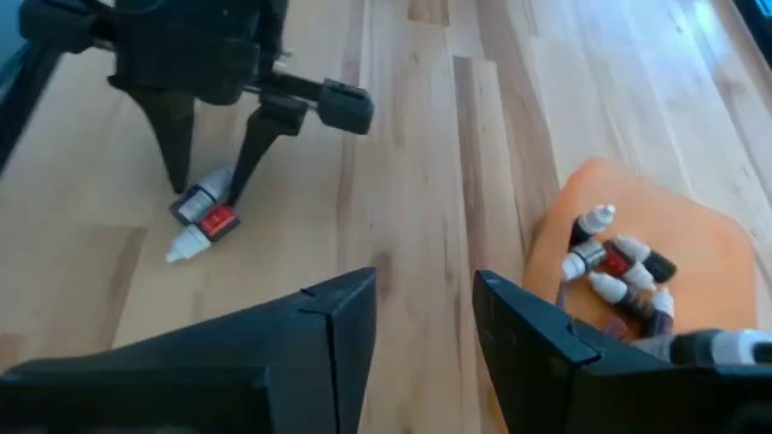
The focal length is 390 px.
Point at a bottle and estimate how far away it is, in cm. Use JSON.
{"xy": [199, 235], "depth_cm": 24.1}
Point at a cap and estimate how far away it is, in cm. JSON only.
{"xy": [596, 221], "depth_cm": 27.0}
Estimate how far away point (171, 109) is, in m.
0.221
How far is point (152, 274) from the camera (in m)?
0.238
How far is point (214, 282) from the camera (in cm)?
24.3
